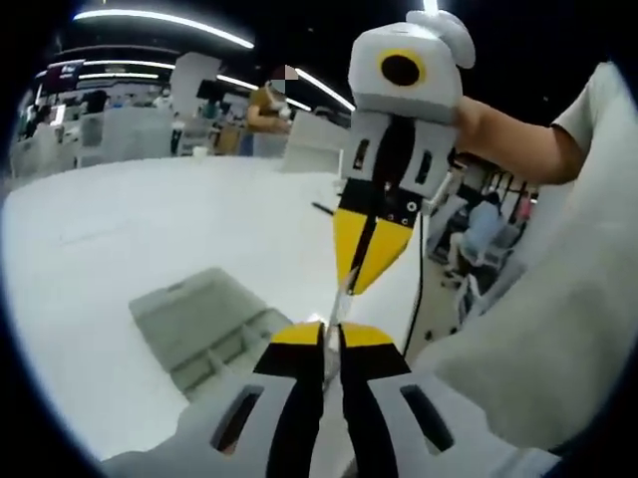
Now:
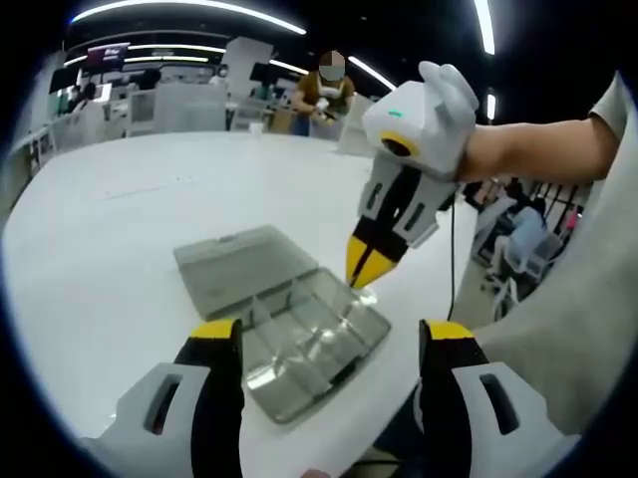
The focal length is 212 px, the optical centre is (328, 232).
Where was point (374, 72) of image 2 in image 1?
[321, 84]
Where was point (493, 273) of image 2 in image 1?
[452, 269]
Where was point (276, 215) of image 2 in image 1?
[222, 252]
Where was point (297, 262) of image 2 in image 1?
[245, 305]
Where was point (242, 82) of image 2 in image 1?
[189, 100]
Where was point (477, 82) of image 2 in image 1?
hidden
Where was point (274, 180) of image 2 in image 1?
[218, 212]
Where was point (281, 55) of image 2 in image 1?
[229, 70]
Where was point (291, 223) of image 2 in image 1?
[237, 259]
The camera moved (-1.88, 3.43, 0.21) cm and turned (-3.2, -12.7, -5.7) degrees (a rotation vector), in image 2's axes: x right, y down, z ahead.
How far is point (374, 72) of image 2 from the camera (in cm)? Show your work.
In image 1: (321, 84)
Lens distortion: too large to triangulate
Depth by eye ≈ 351.8 cm
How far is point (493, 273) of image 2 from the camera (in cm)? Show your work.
In image 1: (452, 269)
Lens distortion: too large to triangulate
Depth by eye ≈ 201.3 cm
